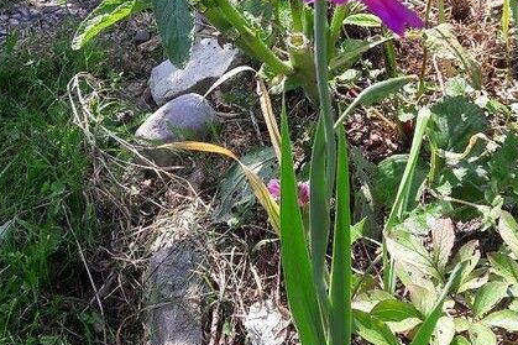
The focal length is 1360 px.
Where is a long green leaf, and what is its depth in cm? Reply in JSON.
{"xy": [404, 193], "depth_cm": 109.8}
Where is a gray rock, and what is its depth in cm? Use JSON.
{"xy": [193, 71], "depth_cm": 145.3}
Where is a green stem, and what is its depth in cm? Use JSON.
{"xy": [324, 89], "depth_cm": 84.7}
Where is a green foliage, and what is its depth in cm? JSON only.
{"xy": [492, 306], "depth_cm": 103.9}
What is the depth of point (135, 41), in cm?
155.5
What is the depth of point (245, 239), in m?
1.268
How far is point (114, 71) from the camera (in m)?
1.494
